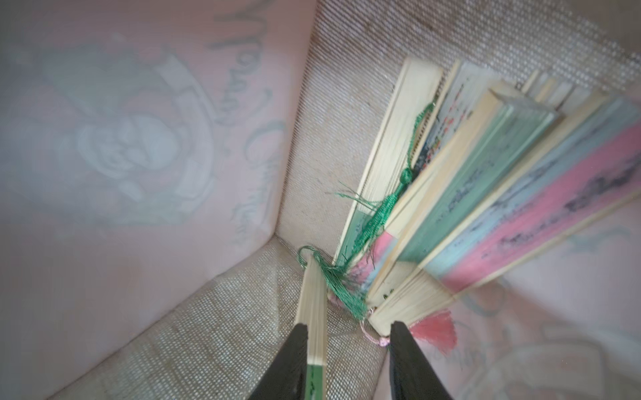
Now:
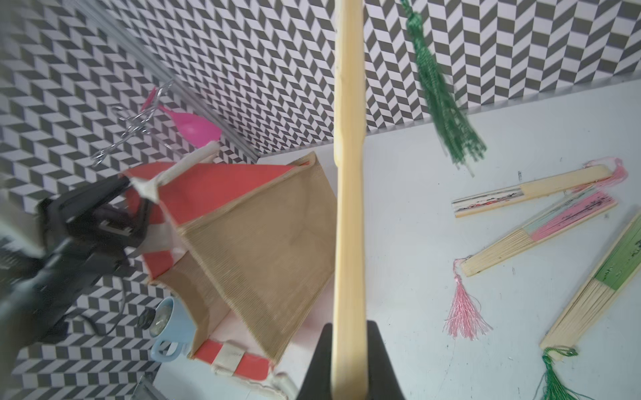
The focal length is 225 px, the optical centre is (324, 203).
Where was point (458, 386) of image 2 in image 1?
out of view
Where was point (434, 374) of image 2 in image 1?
out of view
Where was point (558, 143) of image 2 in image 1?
out of view
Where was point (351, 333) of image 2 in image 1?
moved
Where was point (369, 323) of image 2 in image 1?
moved
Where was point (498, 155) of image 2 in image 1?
out of view
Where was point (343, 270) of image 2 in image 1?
moved
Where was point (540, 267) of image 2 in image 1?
out of view
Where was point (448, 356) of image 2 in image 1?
out of view
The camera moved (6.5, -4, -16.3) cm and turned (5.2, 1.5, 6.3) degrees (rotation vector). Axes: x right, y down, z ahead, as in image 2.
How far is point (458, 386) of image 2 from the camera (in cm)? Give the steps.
Same point in image 1: out of view, so can't triangulate
Depth ≈ 29.4 cm
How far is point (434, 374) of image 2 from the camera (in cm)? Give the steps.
Same point in image 1: out of view, so can't triangulate
Depth ≈ 31.0 cm
